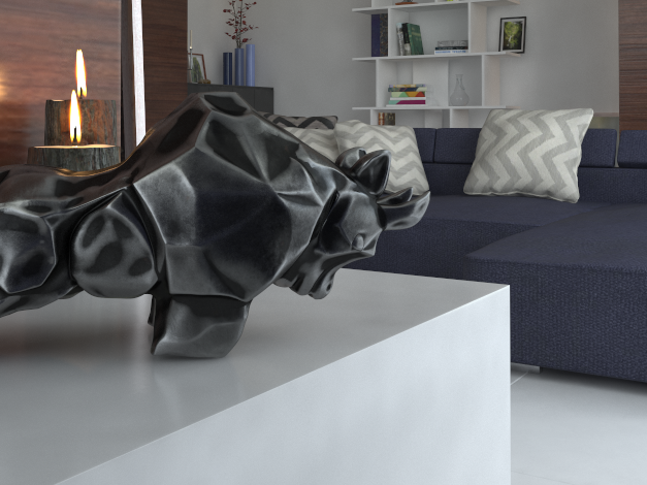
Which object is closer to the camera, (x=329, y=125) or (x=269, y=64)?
(x=329, y=125)

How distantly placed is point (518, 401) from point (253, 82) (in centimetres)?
541

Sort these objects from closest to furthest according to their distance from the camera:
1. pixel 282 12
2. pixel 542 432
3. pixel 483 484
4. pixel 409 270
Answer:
pixel 483 484, pixel 542 432, pixel 409 270, pixel 282 12

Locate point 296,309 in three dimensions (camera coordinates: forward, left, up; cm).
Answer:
(66, 2, -5)

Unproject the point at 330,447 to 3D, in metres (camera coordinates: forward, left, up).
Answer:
(0.52, 0.00, -0.11)

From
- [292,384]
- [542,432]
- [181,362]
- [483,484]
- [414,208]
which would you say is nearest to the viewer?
[292,384]

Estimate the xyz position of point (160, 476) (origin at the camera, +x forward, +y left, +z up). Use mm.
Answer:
(395, 68, -96)

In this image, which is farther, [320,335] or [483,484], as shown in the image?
[483,484]

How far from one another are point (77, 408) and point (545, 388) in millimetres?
1965

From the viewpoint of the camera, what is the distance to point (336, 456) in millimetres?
525

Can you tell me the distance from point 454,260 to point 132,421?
2.95 m

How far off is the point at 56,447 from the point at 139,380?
10cm

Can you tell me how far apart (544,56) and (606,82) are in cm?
45

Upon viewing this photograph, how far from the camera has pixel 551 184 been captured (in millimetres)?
3717

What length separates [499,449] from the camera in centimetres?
75

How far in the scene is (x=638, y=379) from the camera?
86.9 inches

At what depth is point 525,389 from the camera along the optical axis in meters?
2.26

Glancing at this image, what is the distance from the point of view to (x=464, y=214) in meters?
3.36

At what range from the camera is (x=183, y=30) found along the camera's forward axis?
614 cm

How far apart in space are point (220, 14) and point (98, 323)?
6870 mm

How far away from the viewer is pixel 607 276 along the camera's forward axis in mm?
2212

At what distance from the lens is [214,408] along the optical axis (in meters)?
0.43

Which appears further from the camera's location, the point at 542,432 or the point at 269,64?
the point at 269,64
